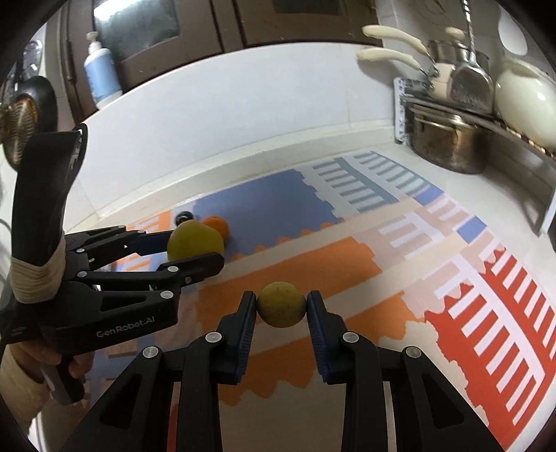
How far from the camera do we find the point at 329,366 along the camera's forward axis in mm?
64

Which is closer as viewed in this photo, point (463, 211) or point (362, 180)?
point (463, 211)

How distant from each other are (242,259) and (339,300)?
0.379 feet

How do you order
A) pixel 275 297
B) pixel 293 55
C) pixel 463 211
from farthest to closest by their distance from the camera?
pixel 293 55
pixel 463 211
pixel 275 297

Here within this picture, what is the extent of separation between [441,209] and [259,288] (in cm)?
25.5

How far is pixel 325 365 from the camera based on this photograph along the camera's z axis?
0.217ft

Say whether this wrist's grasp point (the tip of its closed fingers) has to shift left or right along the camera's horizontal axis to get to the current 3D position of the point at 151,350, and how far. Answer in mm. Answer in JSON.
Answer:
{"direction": "left", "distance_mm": 49}

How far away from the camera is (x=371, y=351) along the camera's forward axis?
6.4 centimetres

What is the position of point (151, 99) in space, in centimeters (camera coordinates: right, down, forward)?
(-22.3, -23.9, 25.9)

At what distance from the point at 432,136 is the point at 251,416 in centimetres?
48.7

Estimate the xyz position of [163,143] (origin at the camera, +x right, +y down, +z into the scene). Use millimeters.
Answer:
(-213, -174, 316)

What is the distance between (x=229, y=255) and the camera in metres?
0.245

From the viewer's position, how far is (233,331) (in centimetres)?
8.0

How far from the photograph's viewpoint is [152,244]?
162mm

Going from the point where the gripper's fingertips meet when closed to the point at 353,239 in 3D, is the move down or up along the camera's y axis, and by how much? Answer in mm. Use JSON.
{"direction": "up", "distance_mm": 36}

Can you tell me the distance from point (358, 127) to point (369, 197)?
22.4cm

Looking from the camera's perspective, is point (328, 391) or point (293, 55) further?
point (293, 55)

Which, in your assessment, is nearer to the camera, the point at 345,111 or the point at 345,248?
the point at 345,248

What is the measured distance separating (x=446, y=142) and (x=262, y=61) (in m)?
0.365

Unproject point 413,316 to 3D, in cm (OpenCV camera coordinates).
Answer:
(11.1, 6.5, 14.7)

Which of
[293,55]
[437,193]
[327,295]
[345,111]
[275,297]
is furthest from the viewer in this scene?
[345,111]

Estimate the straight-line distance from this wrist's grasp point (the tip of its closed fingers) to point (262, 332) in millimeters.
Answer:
58

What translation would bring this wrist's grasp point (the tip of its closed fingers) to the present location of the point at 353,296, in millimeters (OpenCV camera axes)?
(62, 14, 47)

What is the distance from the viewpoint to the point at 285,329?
0.545 ft

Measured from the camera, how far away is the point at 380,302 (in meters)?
0.165

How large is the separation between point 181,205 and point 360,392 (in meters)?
0.390

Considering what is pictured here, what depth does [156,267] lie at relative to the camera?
0.834 ft
